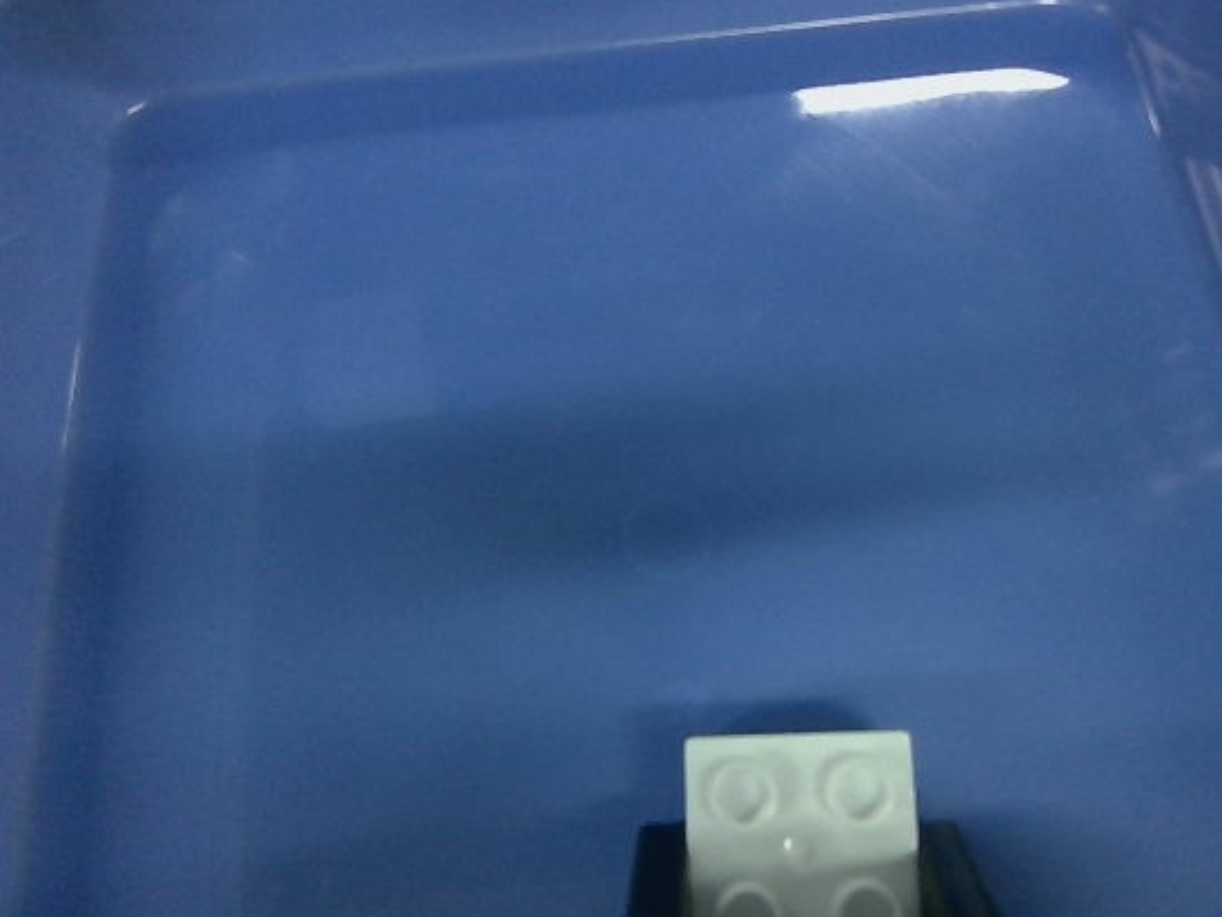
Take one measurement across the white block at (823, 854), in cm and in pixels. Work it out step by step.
Actual size: about 3.1 cm
Edge pixels: (689, 859), (916, 851)
Apparent size = sqrt((916 - 689)^2 + (859 - 851)^2) = 227 px
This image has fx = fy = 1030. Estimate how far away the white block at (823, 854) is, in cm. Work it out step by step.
Depth = focal length * actual size / apparent size = 1030 * 3.1 / 227 = 14.1 cm
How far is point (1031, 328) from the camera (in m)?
0.194
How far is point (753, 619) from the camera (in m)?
0.175
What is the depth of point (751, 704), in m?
0.170
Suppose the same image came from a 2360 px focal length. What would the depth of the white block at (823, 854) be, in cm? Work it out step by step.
Depth = focal length * actual size / apparent size = 2360 * 3.1 / 227 = 32.2 cm
